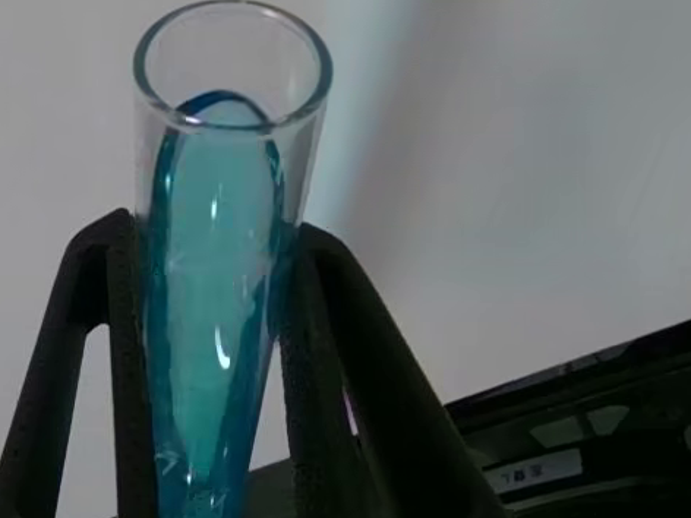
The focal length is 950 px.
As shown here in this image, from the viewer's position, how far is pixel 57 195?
0.232m

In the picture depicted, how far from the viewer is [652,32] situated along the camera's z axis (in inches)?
8.08

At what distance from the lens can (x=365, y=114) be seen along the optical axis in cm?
21.7

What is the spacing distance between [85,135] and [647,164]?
5.08 inches

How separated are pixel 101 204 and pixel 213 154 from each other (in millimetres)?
142

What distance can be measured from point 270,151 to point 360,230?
147mm

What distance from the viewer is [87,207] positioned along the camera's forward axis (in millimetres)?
236

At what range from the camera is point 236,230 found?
108 mm

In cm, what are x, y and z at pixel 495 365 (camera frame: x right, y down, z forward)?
(4.4, 3.3, 30.6)

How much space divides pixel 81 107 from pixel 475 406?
0.597 feet

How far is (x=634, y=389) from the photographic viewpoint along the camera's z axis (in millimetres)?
321

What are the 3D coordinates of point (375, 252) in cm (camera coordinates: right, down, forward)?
(0.7, -0.2, 25.6)

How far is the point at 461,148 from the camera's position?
228mm

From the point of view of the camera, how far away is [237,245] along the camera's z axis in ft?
0.358

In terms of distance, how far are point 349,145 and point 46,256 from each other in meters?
0.090

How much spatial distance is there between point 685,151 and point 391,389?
15.3cm

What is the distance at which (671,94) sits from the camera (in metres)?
0.219

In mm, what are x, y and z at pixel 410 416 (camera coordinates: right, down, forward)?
(6, 16, 99)
